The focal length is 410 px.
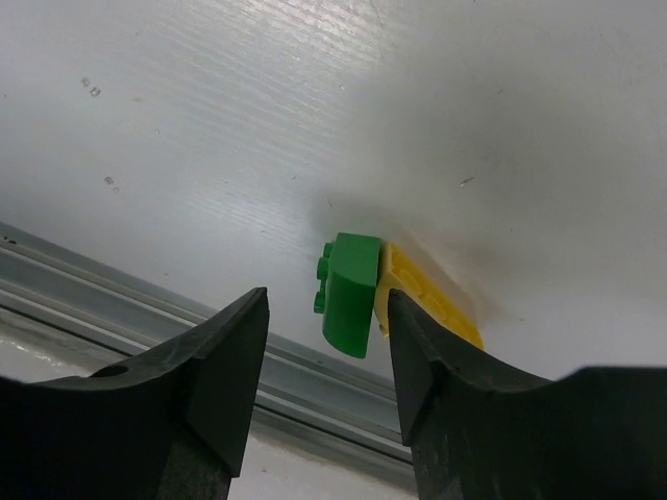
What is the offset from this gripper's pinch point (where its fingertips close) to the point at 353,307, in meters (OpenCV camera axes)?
(0.010, 0.004, 0.003)

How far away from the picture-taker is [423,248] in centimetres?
18.4

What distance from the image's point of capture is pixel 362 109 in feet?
0.540

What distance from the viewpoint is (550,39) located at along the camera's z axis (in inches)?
5.82

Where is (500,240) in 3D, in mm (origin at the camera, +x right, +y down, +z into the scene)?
(69, -3, 179)

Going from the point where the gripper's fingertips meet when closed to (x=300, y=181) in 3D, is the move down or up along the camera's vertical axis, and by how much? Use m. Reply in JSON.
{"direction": "up", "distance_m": 0.048}

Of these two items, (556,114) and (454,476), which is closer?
(454,476)

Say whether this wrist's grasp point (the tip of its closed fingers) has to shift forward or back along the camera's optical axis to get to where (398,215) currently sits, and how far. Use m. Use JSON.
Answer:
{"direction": "forward", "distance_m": 0.030}

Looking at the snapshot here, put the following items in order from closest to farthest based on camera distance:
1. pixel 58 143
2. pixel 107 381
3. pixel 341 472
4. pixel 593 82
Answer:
pixel 107 381 → pixel 593 82 → pixel 58 143 → pixel 341 472

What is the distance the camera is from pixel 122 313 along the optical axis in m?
0.224

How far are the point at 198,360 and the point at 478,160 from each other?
0.438 ft

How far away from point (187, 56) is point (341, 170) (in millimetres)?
77

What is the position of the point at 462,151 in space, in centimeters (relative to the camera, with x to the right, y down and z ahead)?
(4.9, -3.9, 16.6)

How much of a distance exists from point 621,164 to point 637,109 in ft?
0.067

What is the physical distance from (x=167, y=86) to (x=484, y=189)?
0.457ft

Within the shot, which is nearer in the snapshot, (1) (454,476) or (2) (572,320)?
(1) (454,476)

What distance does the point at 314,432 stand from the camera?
0.798ft

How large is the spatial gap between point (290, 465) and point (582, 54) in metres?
0.248

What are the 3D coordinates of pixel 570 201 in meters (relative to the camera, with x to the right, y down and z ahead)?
(0.095, -0.019, 0.169)

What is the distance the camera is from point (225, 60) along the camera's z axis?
16.3cm

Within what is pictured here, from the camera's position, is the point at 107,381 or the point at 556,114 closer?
the point at 107,381

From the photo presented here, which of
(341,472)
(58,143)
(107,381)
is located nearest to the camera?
(107,381)

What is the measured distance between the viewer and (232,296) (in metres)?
0.205

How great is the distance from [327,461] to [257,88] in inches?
8.05

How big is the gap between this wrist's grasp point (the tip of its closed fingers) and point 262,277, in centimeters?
6.0

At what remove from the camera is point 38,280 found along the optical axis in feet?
0.723

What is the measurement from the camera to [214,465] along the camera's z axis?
0.088m
